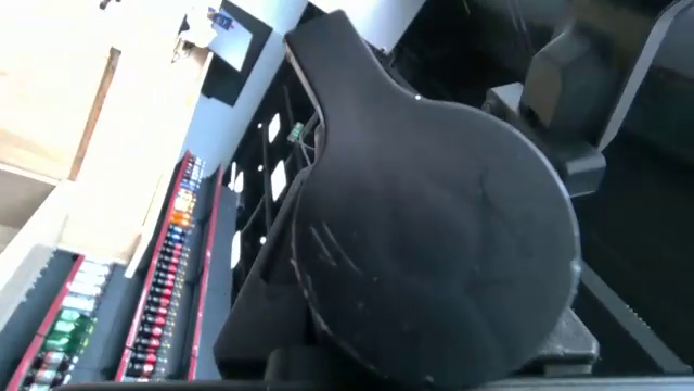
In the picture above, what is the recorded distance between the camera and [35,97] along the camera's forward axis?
655 millimetres

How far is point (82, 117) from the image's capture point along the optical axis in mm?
691

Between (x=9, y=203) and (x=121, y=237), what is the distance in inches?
8.87

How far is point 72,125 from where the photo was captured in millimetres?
694

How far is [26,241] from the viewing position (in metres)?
0.57

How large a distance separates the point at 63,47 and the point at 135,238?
1.443ft

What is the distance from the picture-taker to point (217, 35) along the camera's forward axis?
1.82 meters

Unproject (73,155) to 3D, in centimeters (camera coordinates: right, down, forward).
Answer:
(-56.6, -7.9, 72.6)

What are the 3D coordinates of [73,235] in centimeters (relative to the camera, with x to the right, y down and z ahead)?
(-66.3, 10.1, 84.9)

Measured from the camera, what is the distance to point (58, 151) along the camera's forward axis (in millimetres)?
715

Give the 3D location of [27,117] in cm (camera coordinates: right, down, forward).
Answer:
(-61.1, -14.6, 67.1)

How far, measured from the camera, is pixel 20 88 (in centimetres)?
64.4

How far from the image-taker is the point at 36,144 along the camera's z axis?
0.70m

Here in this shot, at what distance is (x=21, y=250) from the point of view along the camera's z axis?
0.55 metres
